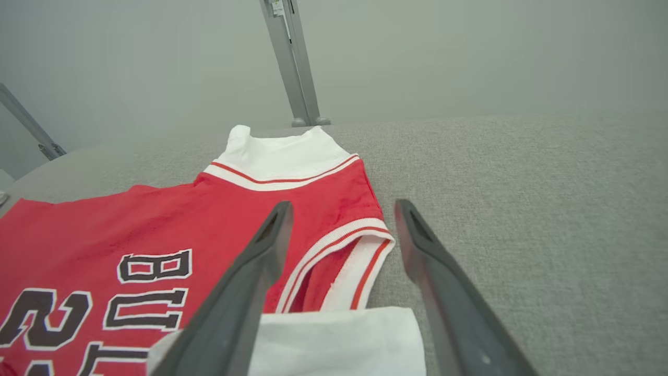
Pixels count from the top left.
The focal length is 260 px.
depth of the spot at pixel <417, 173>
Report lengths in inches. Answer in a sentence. I'd say 9.2 inches.
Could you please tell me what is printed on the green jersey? The jersey is actually red, and it has black lettering and numbers outlined in white.
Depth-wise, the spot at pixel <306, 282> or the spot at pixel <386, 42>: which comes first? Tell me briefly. Should be the spot at pixel <306, 282>.
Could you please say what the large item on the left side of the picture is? It is a sports jersey.
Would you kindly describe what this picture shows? A red and white sports jersey with black lettering lies on a grey surface, with two dark gripper fingers reaching in from the bottom of the view.
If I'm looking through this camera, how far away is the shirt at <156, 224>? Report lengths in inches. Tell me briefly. Close to 9.0 inches.
